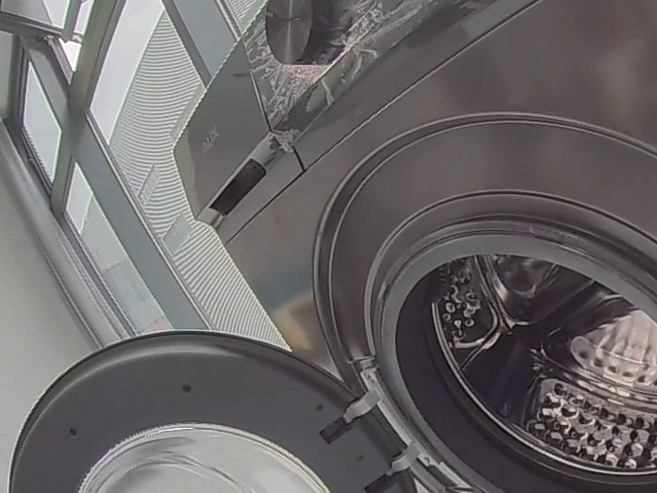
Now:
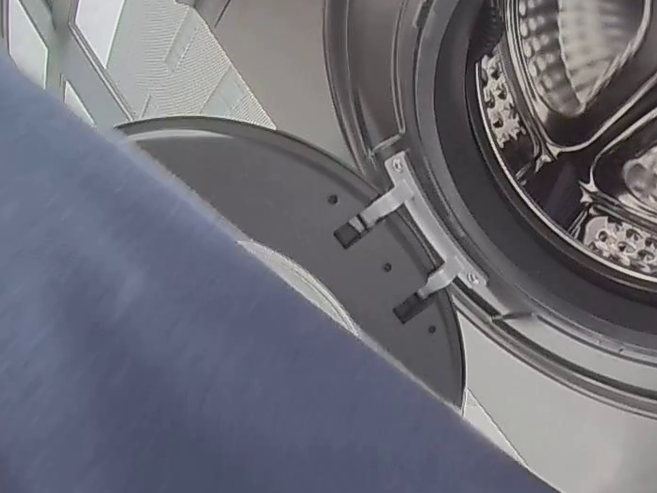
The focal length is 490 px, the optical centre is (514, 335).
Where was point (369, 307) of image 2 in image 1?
[346, 486]
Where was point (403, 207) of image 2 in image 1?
[375, 407]
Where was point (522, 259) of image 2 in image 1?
[464, 450]
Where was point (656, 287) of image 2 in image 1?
[571, 471]
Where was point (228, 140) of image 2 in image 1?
[239, 357]
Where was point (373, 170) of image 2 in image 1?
[352, 376]
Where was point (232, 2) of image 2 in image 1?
[240, 233]
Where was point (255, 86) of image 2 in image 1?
[257, 292]
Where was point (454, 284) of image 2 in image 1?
[415, 463]
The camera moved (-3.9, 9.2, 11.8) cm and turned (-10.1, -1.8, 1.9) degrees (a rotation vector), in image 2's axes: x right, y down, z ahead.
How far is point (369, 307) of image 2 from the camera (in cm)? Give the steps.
Same point in image 1: (346, 486)
Lens distortion: too large to triangulate
Depth ≈ 37.4 cm
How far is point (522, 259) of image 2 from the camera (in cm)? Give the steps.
Same point in image 1: (464, 450)
Lens distortion: small
With the camera's turn undone = (464, 450) rotated by (10.1, 1.8, -1.9) degrees = (483, 363)
Shift in y = 363 − 259 = 104 px
Pixels from centre = 363 − 335 = 28 px
Depth = (focal length × move down − pixels from centre × move ahead) ÷ shift = (490 × 9.2 − 28 × 11.8) ÷ 104 = (4508 − 330.4) ÷ 104 = 4177.6 ÷ 104 = 40.2 cm
